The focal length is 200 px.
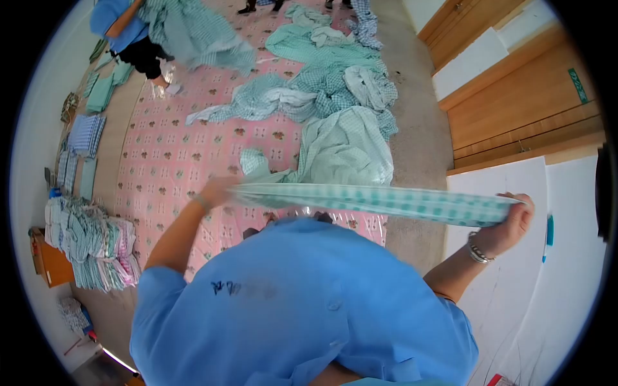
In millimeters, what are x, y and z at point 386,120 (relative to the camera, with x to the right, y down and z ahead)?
(585, -566, 1382)

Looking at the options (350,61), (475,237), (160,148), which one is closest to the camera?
(475,237)

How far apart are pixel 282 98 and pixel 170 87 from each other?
1105mm

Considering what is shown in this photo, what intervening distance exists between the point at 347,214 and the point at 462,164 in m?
1.548

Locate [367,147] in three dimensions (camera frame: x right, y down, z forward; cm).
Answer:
(40.5, -33.5, 136.5)

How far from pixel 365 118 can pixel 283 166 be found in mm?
674

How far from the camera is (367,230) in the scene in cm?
139.2

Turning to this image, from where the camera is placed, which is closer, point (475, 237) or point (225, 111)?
point (475, 237)

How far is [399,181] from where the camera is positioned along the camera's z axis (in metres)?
1.691

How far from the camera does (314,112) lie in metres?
1.396

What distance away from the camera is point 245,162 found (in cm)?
127.5

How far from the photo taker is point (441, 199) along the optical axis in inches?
8.14

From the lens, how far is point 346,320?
15.9 centimetres

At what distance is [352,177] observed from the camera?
132.5cm

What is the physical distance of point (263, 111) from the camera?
1301 millimetres

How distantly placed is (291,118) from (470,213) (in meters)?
1.377

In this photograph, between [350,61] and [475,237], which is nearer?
[475,237]

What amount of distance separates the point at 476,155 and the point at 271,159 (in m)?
2.097

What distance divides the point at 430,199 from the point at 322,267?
15.7cm

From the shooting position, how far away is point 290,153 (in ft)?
4.481

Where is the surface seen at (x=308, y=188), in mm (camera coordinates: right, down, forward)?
(-5, -8, 319)

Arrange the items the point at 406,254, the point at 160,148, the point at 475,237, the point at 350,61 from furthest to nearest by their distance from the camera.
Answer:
the point at 406,254 > the point at 350,61 > the point at 160,148 > the point at 475,237
